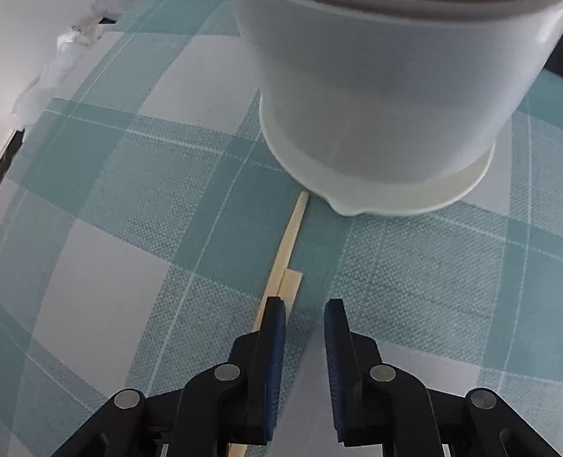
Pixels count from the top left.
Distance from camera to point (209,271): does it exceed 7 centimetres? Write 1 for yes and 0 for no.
1
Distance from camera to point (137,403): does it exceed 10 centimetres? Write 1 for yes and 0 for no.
0
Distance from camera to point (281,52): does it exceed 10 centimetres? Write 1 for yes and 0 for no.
0
